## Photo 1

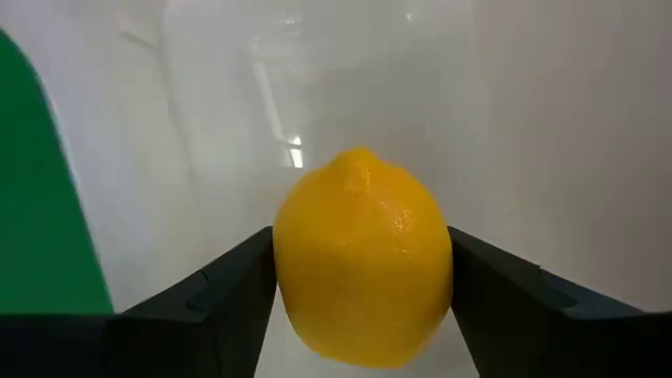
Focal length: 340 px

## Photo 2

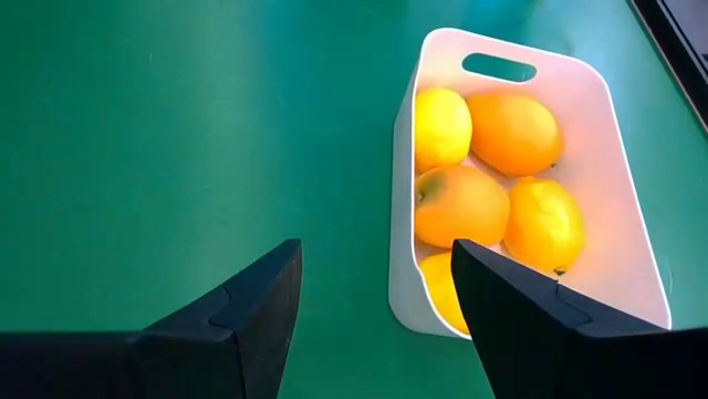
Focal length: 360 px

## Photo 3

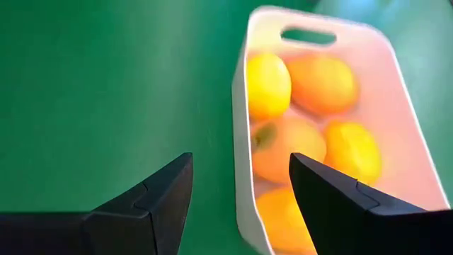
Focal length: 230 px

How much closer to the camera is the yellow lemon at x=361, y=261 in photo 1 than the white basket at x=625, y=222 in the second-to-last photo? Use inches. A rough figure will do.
6 inches

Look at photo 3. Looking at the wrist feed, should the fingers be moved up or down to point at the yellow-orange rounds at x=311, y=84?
up

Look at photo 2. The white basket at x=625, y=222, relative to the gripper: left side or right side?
right

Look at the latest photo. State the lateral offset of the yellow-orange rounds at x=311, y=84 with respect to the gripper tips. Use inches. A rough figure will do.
right 3 inches

